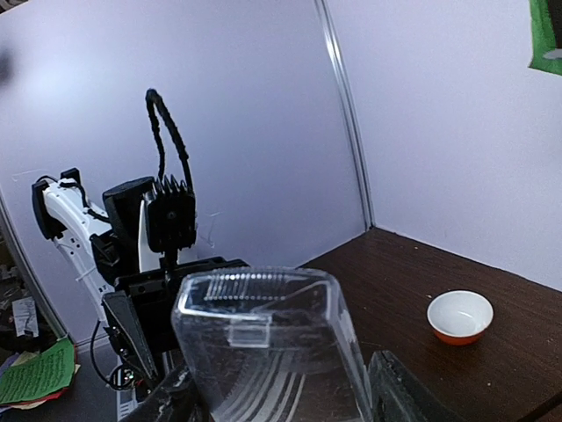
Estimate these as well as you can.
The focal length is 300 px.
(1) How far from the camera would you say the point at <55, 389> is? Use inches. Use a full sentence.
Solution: The range from the camera to the point at <55, 389> is 18.1 inches.
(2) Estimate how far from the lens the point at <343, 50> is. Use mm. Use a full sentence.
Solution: The point at <343, 50> sits 811 millimeters from the camera.
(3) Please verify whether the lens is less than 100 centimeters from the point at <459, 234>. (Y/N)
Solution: Y.
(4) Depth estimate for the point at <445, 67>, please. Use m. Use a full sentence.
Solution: The point at <445, 67> is at a depth of 0.542 meters.
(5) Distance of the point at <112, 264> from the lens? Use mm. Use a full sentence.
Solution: The estimated depth of the point at <112, 264> from the camera is 301 millimeters.
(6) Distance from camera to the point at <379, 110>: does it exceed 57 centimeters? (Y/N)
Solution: Y.
